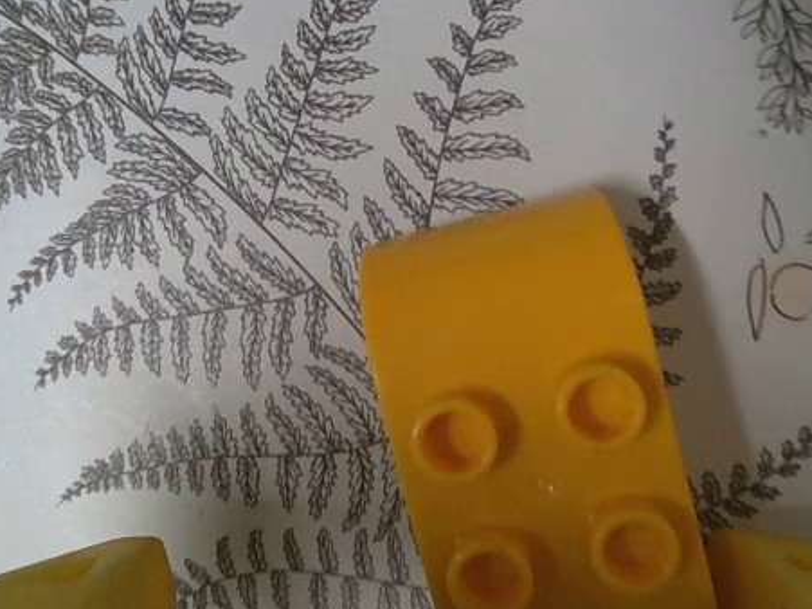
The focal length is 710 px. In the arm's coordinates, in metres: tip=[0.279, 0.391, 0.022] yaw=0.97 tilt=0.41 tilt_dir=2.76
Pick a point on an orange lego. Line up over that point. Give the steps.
Orange lego: pixel (532, 426)
Going straight down, the gripper lands at: (437, 566)
Offset right in the image ≈ 0.013 m
Offset up in the image ≈ 0.022 m
Image right, in the arm's axes = (cos(yaw), sin(yaw)) = (cos(0.97), sin(0.97)) = (0.565, 0.825)
Image up, in the arm's axes = (-sin(yaw), cos(yaw)) = (-0.825, 0.565)
Move = offset right * image right + offset up * image up = 0.013 * (0.565, 0.825) + 0.022 * (-0.825, 0.565) = (-0.011, 0.023) m
New position = tip + move = (0.279, 0.391) + (-0.011, 0.023) = (0.268, 0.414) m
Distance to move = sqrt((-0.011)^2 + 0.023^2) = 0.025 m
Already lined up (within 0.02 m)? 0.025 >= 0.02, so no
